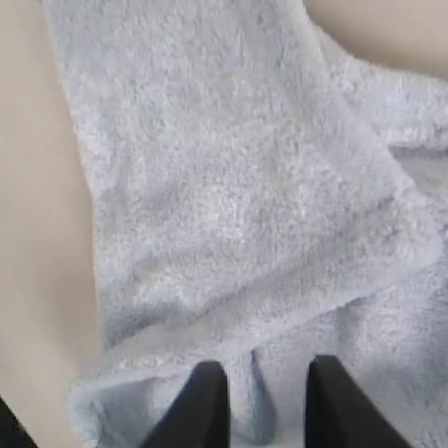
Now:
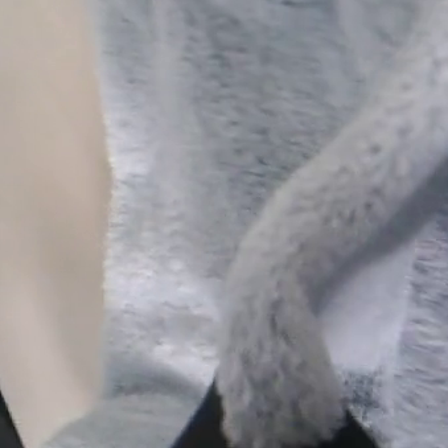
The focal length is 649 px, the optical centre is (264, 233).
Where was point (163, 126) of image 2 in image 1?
[115, 155]
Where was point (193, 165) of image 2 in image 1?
[137, 172]
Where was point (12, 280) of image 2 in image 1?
[18, 318]
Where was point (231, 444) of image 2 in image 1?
on the gripper
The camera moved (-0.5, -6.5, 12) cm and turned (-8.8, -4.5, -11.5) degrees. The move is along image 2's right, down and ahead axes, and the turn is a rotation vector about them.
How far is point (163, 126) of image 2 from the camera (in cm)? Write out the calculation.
Same point in image 1: (115, 155)
Lens distortion: small
Without the rotation = (115, 155) rotated by (8.8, 4.5, 11.5) degrees = (192, 30)
Disparity in y = 30 - 126 = -96 px
Pixels from centre = 30 - 233 = -203 px
Depth = (focal length · move down - pixels from centre · move ahead) / disparity = (649 · (-6.5) - (-203) · 12) / (-96) = (-4218.5 - (-2436)) / (-96) = -1782.5 / (-96) = 18.6 cm
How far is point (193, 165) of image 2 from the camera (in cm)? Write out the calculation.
Same point in image 1: (137, 172)
Lens distortion: small
Without the rotation = (137, 172) rotated by (8.8, 4.5, 11.5) degrees = (211, 51)
Disparity in y = 51 - 165 = -114 px
Pixels from centre = 51 - 233 = -182 px
Depth = (focal length · move down - pixels from centre · move ahead) / disparity = (649 · (-6.5) - (-182) · 12) / (-114) = (-4218.5 - (-2184)) / (-114) = -2034.5 / (-114) = 17.8 cm
